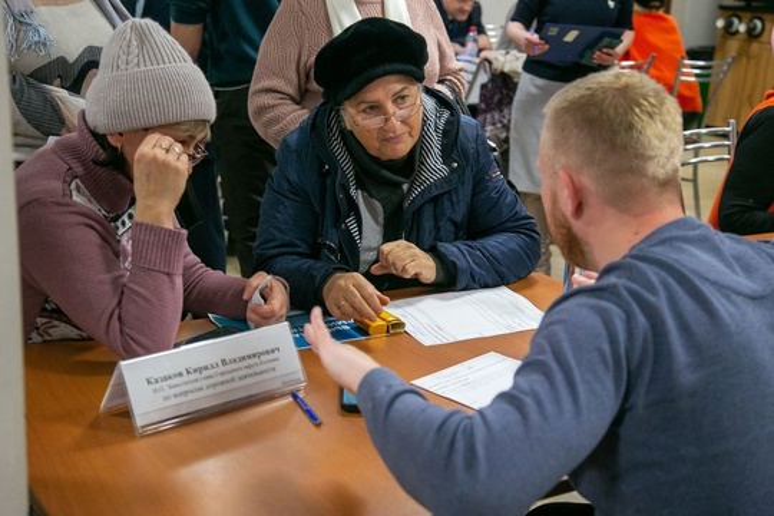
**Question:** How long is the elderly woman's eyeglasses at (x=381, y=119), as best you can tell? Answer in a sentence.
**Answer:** That's around 0.13 meters.

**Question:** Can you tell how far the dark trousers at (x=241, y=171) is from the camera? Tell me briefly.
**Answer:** Estimated at 3.44 meters.

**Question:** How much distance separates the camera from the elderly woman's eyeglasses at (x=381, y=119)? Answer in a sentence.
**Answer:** The depth is 2.55 meters.

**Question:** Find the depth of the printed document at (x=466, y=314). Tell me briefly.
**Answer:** 2.42 meters, roughly.

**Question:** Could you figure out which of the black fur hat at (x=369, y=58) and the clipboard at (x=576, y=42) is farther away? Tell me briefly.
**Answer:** the clipboard

